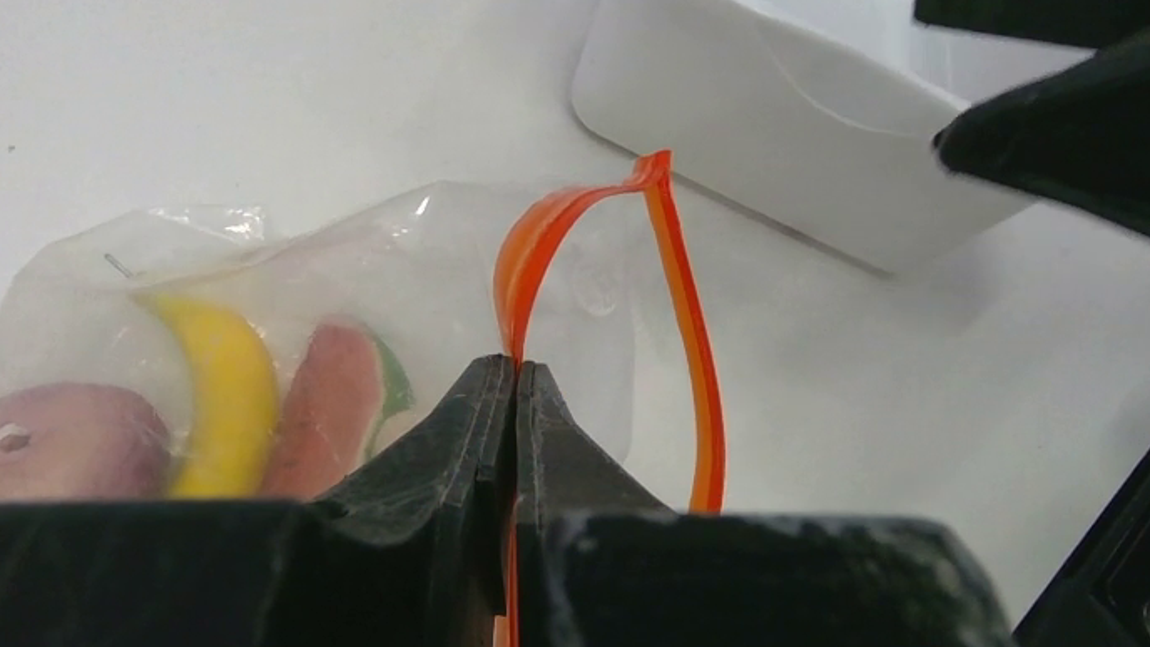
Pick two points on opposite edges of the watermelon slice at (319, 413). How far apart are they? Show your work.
Physical size ≈ 4.3 cm
Edges: (285, 399), (376, 436)
Size in pixels = √((376 - 285)² + (436 - 399)²) = 98 px
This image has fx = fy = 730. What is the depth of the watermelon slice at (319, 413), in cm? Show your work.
Distance from the camera = focal length · physical size / size in pixels = 730 · 4.3 / 98 = 32.0 cm
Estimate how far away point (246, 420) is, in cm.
30.6
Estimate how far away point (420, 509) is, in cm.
7.5
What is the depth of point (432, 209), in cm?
39.9
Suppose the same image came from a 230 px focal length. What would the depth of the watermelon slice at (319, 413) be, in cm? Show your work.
Distance from the camera = focal length · physical size / size in pixels = 230 · 4.3 / 98 = 10.1 cm
